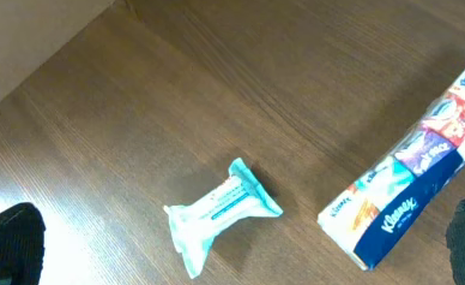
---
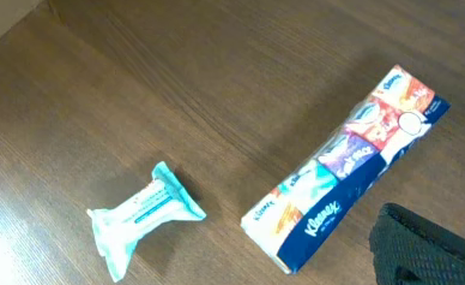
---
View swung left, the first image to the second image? no
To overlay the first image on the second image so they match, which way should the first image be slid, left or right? left
